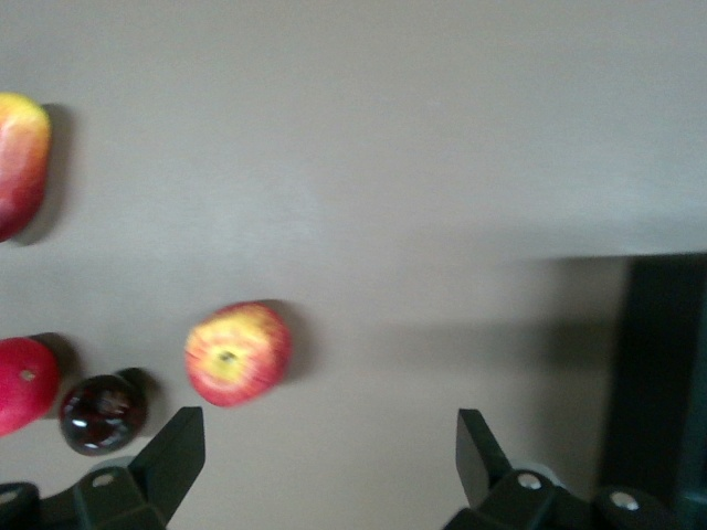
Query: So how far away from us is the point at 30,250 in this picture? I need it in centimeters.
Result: 35.8cm
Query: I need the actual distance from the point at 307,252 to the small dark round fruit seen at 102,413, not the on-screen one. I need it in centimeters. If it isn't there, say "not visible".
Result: 19.2cm
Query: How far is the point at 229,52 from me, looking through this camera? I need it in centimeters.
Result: 33.0cm
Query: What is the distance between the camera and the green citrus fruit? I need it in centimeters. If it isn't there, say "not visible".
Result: not visible
